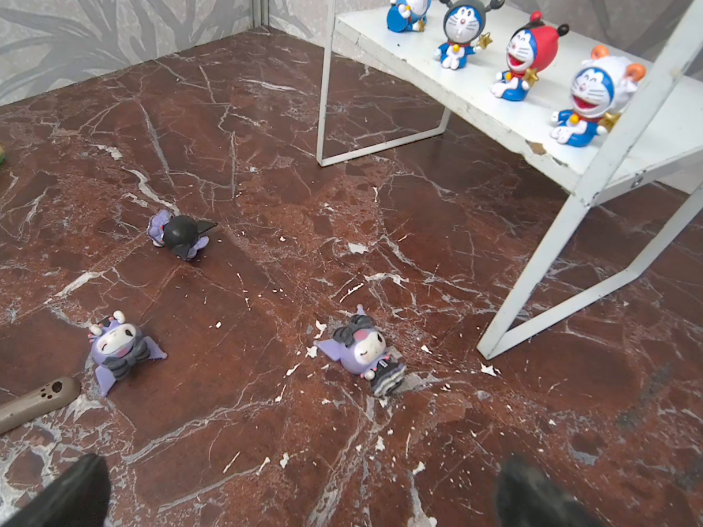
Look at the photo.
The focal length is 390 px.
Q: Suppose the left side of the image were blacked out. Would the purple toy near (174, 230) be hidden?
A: yes
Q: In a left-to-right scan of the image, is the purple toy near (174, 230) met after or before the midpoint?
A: before
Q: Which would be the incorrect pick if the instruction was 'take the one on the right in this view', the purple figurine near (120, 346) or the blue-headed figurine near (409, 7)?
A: the purple figurine
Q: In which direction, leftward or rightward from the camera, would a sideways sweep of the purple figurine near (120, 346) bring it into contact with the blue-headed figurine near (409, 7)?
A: rightward
